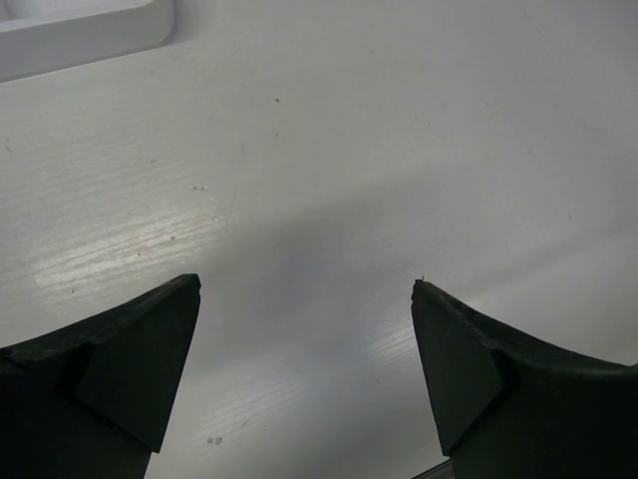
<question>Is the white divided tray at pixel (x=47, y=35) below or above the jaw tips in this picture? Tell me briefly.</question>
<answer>In the picture, the white divided tray at pixel (x=47, y=35) is above the jaw tips.</answer>
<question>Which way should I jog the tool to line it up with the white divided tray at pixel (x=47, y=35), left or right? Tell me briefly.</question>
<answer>It's left for the white divided tray.</answer>
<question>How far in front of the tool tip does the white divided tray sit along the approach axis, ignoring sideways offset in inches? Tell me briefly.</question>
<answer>Around 4.9 inches forward.</answer>
